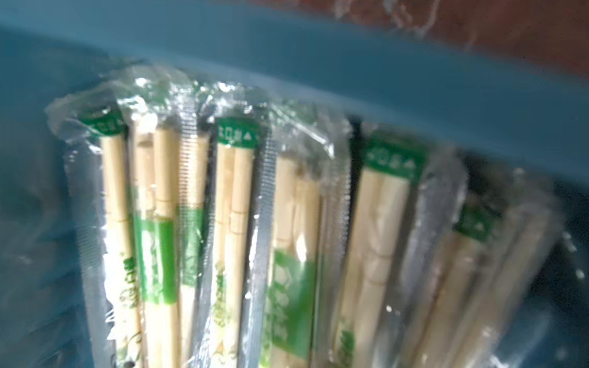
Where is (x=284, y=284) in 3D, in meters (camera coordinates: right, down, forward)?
(-0.003, 0.025, 0.091)

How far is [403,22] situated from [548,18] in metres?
0.03

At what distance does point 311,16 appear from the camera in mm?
88

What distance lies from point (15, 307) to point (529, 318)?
0.14 meters

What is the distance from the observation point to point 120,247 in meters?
0.10

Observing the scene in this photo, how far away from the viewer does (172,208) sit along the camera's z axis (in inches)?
3.75

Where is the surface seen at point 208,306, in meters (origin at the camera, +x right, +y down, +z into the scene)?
(-0.028, 0.036, 0.106)

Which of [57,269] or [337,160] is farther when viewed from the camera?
[57,269]

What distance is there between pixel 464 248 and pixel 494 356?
31mm

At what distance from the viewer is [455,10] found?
0.08m

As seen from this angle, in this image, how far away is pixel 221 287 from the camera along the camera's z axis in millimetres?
101

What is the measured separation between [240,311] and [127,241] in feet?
0.13

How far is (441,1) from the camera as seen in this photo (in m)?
0.08

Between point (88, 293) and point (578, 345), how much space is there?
143 millimetres

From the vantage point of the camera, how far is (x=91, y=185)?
0.335 ft

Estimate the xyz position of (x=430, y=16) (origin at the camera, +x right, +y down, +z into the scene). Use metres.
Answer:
(0.030, -0.035, 0.084)

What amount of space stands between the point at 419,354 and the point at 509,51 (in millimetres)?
70

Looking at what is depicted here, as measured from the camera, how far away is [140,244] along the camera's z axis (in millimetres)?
99

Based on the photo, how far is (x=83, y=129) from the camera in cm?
9.0

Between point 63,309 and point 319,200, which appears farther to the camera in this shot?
point 63,309

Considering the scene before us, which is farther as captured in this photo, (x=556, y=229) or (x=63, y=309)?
(x=63, y=309)
